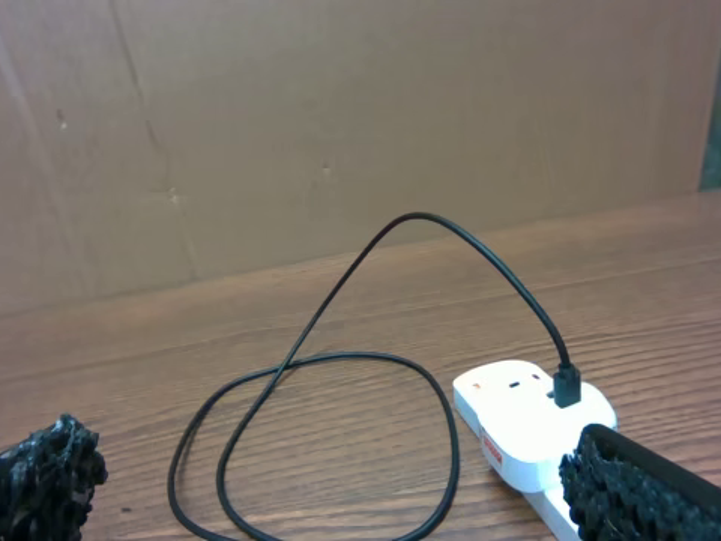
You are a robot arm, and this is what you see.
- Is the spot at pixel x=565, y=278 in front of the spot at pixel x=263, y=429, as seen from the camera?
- No
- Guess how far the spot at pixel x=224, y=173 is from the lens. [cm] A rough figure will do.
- Roughly 59 cm.
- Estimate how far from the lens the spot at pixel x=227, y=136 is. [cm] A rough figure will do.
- The depth is 57 cm.
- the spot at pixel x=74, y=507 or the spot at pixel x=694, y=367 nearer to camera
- That's the spot at pixel x=74, y=507.
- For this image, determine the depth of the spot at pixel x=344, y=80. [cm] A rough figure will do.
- Looks like 56 cm.
